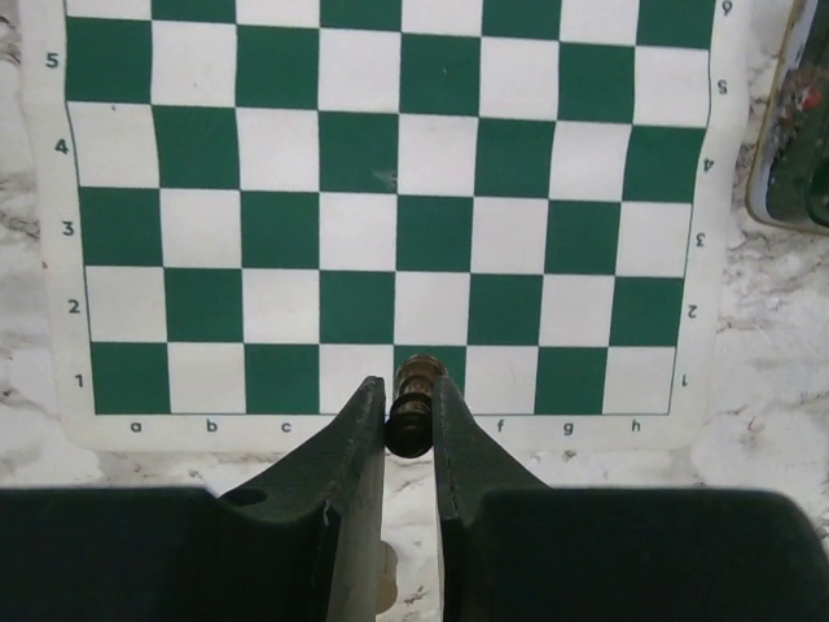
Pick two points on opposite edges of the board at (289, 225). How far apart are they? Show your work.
Real size ≈ 33.1 cm
Endpoints: (44, 225), (724, 225)
Size in the image = 724 - 44 = 680 px
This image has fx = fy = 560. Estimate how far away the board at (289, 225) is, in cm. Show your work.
Distance = focal length * real size / size in the image = 560 * 33.1 / 680 = 27.3 cm
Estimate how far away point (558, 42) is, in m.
0.261
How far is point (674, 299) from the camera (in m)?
0.290
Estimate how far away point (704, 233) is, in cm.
28.5
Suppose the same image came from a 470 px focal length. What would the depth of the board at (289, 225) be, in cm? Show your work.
Distance = focal length * real size / size in the image = 470 * 33.1 / 680 = 22.9 cm
